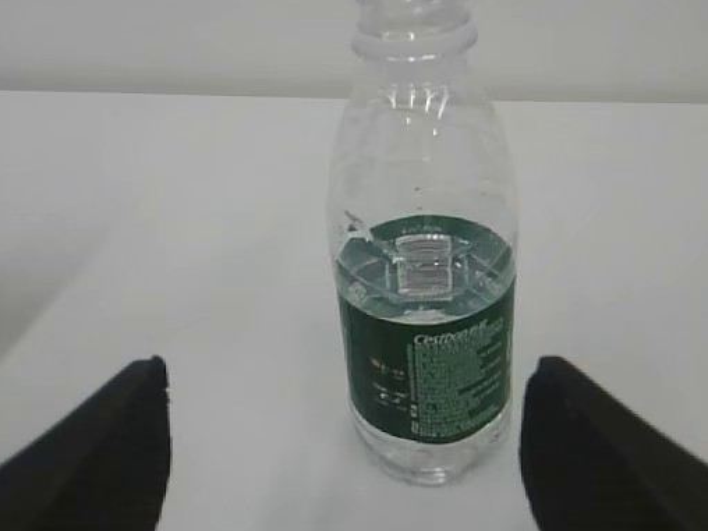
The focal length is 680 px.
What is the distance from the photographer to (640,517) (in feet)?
0.260

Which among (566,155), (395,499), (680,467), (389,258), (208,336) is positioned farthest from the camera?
(566,155)

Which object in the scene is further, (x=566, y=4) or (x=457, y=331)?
(x=566, y=4)

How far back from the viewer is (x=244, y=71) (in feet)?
1.707

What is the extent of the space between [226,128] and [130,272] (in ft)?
0.517

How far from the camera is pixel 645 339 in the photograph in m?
0.301

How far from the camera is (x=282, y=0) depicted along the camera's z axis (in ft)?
1.550

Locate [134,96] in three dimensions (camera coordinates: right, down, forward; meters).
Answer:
(-0.174, -0.134, 0.539)

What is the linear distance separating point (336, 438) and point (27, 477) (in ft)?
0.658

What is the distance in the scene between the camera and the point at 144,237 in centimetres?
39.1

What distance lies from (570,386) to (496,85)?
0.411m

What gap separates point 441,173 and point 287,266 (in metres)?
0.181

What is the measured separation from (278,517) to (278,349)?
0.272 feet

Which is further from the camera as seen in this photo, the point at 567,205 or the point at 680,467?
the point at 567,205

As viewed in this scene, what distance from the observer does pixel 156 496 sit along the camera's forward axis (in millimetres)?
113

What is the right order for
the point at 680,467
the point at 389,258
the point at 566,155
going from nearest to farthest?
the point at 680,467, the point at 389,258, the point at 566,155

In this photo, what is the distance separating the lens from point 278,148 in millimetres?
458

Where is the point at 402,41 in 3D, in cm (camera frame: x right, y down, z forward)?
(1.2, -5.6, 16.8)

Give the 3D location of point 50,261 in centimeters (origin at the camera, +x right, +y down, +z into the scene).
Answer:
(-16.8, -0.2, 38.0)

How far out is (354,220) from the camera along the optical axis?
0.659 feet

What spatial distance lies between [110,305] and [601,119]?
32.7 cm

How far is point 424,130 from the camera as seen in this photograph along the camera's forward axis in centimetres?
18.3
